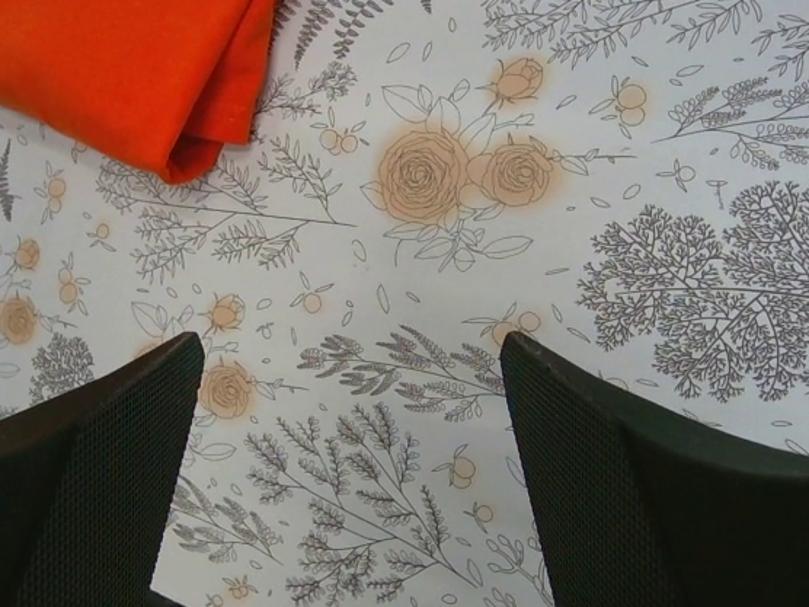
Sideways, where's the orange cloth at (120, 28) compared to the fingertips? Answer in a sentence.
Measured left/right from the fingertips, the orange cloth at (120, 28) sits 0.110 m left.
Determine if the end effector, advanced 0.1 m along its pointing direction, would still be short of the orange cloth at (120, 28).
Yes
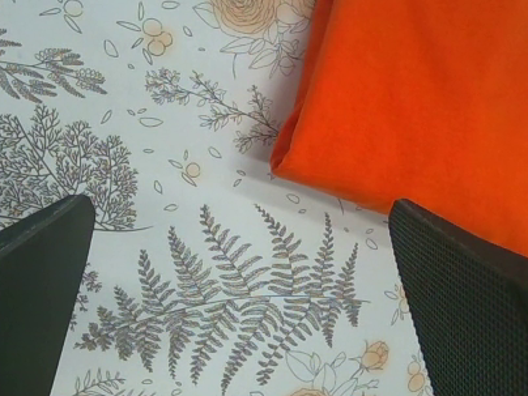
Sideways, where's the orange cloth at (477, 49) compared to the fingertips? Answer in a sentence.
Measured left/right from the fingertips, the orange cloth at (477, 49) sits 0.131 m right.
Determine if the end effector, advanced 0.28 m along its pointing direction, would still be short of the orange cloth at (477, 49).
No
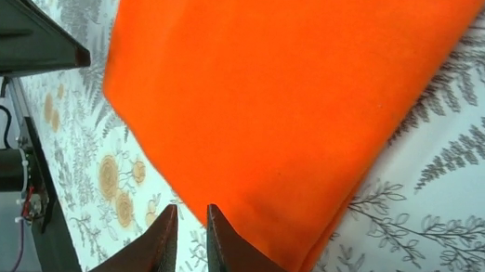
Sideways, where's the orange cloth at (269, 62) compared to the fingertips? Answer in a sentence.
Measured left/right from the fingertips, the orange cloth at (269, 62) sits 0.034 m right.
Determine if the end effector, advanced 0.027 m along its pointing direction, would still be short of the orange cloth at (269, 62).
Yes
